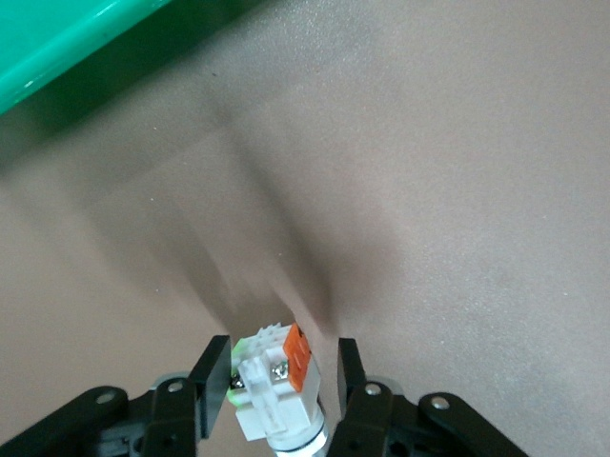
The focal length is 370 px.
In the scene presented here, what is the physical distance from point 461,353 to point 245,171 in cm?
13.2

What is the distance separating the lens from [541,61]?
14.5 cm

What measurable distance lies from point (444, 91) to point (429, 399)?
0.386ft

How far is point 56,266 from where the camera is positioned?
0.628 feet

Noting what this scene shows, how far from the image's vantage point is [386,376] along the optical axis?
179mm

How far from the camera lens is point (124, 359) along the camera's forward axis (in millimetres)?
197

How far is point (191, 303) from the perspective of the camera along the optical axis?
185 mm

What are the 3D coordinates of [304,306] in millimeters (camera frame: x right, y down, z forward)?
(-2, 35, 178)

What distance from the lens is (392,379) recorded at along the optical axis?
0.585 feet

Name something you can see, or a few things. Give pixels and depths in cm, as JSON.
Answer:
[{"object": "white-grey green button", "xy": [277, 390], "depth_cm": 14.7}]

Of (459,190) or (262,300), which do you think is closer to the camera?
(459,190)

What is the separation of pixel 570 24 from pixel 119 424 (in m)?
0.208

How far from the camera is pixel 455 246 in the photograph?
6.42 inches

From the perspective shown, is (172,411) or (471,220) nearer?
(172,411)

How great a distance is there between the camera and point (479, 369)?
0.173m

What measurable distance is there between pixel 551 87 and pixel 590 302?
0.093 metres

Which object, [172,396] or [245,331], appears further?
[245,331]

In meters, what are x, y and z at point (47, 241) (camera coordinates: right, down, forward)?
(-0.135, 0.005, 0.189)
